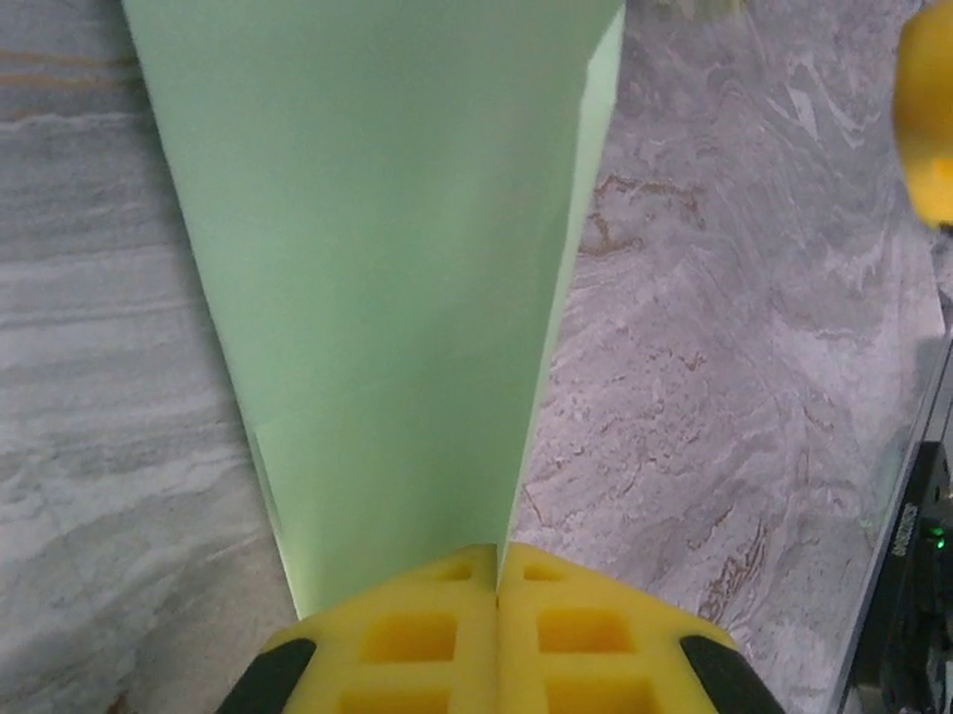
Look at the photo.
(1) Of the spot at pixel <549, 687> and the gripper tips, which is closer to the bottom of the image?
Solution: The spot at pixel <549, 687>.
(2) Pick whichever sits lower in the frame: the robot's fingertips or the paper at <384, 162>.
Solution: The robot's fingertips.
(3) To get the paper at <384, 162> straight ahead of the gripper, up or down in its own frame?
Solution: Up.
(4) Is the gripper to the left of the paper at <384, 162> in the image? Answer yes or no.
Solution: No.
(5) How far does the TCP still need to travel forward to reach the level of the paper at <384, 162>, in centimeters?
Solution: 2.5 cm.
